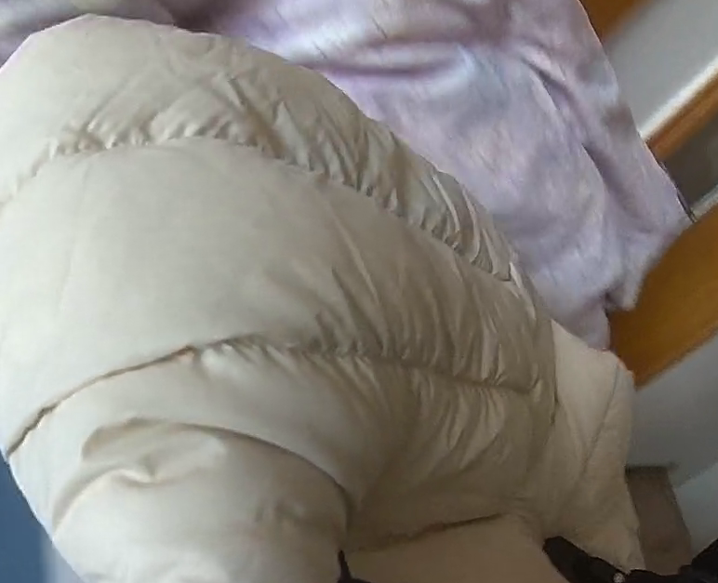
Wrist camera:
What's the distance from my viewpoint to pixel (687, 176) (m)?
Estimated at 1.396 metres.
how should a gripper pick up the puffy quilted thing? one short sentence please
pinch a thick fold of the fabric gently and lift slowly so it doesn't slip or tear.
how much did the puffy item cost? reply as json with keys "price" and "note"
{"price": null, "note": "can't tell the price from the photo"}
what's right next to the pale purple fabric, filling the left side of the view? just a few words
a cream puffy quilted jacket
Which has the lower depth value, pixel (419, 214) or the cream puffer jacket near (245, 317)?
The cream puffer jacket near (245, 317) is the nearer one.
